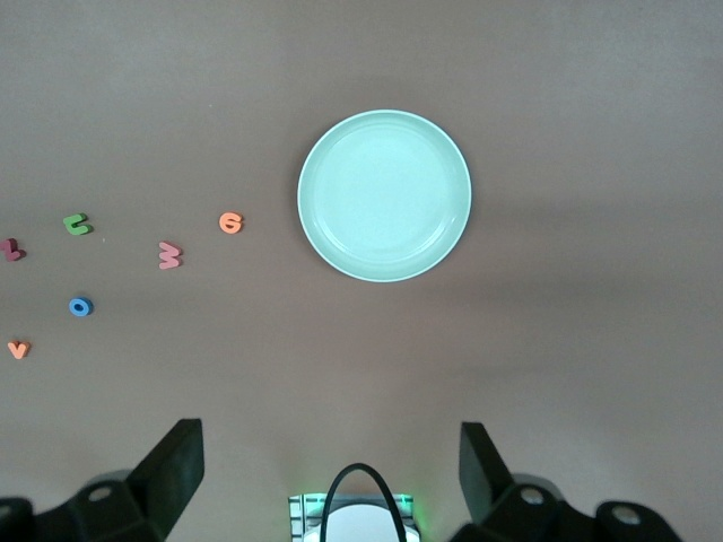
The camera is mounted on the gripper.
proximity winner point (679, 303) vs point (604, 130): Point (604, 130).
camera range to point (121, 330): 0.58 metres.
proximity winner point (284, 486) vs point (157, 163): Point (157, 163).
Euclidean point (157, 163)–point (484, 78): 0.38 metres.
